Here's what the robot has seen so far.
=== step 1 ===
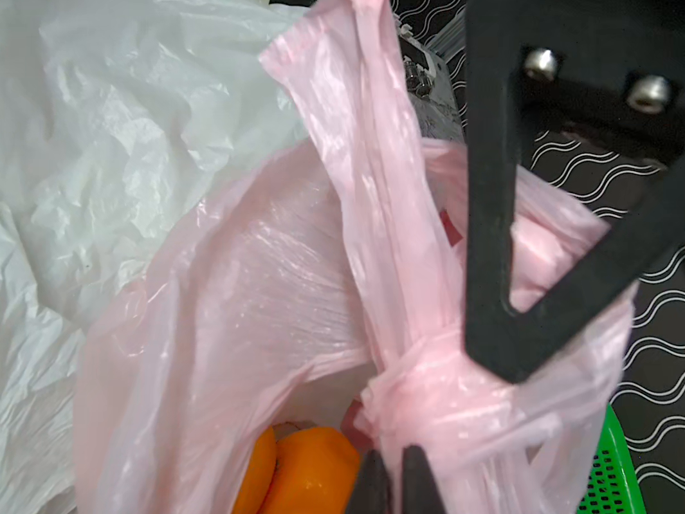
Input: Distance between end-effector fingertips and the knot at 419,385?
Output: Roughly 18 mm.
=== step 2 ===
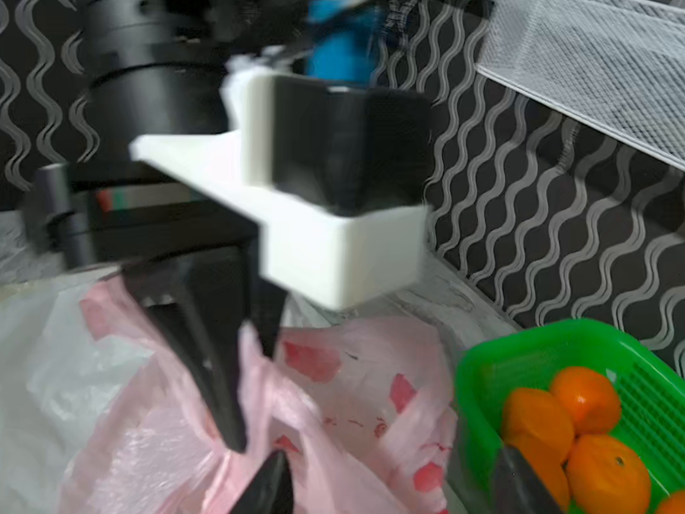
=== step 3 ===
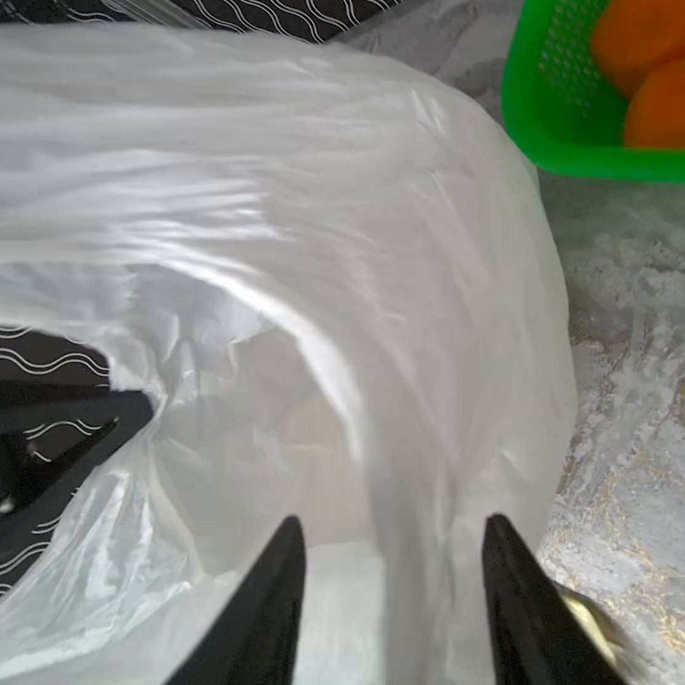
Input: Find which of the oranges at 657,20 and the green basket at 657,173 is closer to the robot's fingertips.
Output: Pretty sure it's the green basket.
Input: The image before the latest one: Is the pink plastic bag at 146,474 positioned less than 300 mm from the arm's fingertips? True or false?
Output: true
